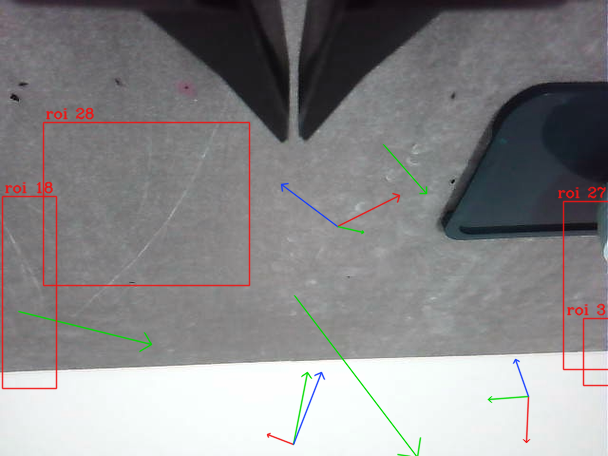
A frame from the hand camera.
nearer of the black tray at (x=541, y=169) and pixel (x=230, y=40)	pixel (x=230, y=40)
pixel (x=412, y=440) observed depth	622 millimeters
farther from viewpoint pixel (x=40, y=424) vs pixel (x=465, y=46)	pixel (x=40, y=424)
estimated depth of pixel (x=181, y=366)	666 millimeters
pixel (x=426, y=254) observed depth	419 millimeters
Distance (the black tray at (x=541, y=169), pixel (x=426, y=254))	133 millimeters
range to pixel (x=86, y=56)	229 millimeters
